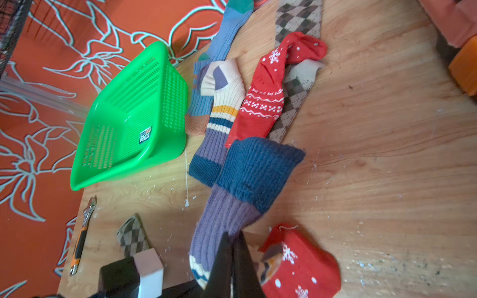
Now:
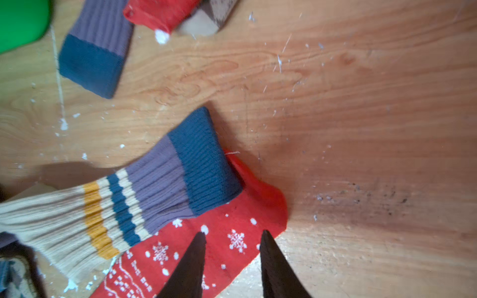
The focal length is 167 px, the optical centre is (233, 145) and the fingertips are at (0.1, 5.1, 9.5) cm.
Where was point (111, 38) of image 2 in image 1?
[216, 155]
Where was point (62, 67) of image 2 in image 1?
[190, 170]
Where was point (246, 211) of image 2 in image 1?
[308, 271]
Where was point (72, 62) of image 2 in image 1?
[195, 168]
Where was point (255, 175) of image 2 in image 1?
[309, 243]
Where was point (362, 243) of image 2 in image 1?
out of view
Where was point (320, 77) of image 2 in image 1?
[344, 174]
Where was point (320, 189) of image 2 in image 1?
[361, 257]
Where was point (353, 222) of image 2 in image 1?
[396, 289]
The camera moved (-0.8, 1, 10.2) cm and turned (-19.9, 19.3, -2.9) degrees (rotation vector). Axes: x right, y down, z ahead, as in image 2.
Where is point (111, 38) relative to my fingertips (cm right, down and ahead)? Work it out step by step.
Same point in image 1: (216, 155)
Lens distortion: small, but non-square pixels can throw off triangulation
Depth by eye: about 16.4 cm
Right of the camera: about -12.0 cm
Down from the camera: about -9.9 cm
Offset = (right, down, depth) - fingertips = (-12.0, -9.9, 16.4) - (0.1, 5.1, 9.5) = (-12.1, -15.0, 6.9) cm
Would the fingertips close on that exact spot? no
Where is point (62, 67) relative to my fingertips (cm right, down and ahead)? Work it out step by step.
Same point in image 1: (190, 170)
Lens distortion: small
With the camera's turn undone = (190, 170) rotated by (19.9, -19.3, 2.9) degrees = (120, 106)
Shift in x = 120 - 62 = 58 px
Pixels from centre = 120 - 233 = -113 px
Depth = (focal length * move right - pixels from centre * move ahead) / shift = (167 * (-0.8) - (-113) * 10.2) / 58 = (-133.6 - (-1152.6)) / 58 = 1019 / 58 = 17.6 cm
Right of the camera: about -18.0 cm
Down from the camera: about -7.7 cm
Offset = (right, down, depth) - fingertips = (-18.0, -7.7, 17.6) - (0.1, 5.1, 9.5) = (-18.1, -12.8, 8.1) cm
Would the fingertips close on that exact spot? no
